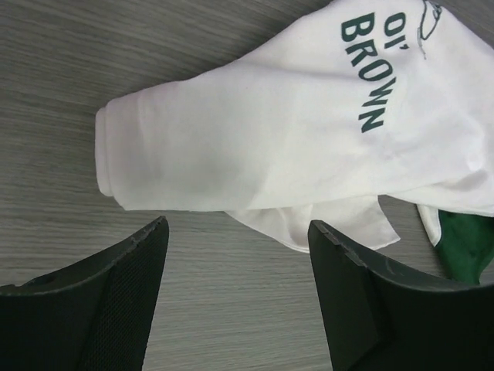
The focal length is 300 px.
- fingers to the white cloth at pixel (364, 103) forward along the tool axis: 10.0 cm
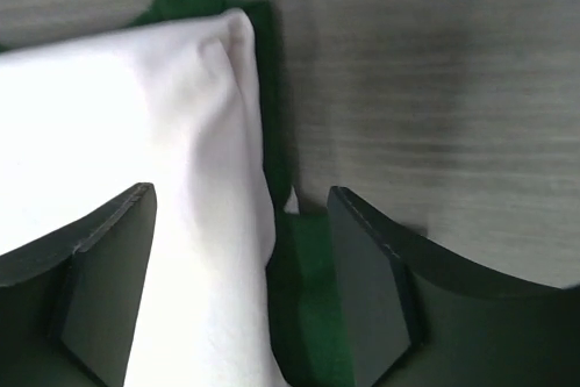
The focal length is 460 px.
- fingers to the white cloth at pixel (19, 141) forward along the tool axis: 6.3 cm
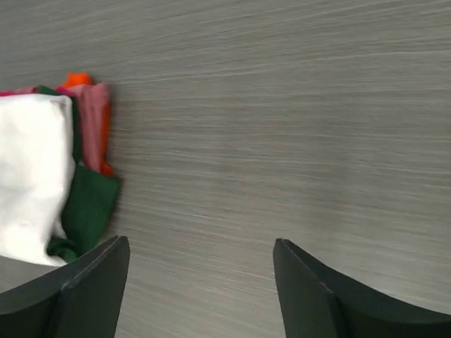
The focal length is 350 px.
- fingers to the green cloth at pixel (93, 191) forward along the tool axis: 20.9 cm
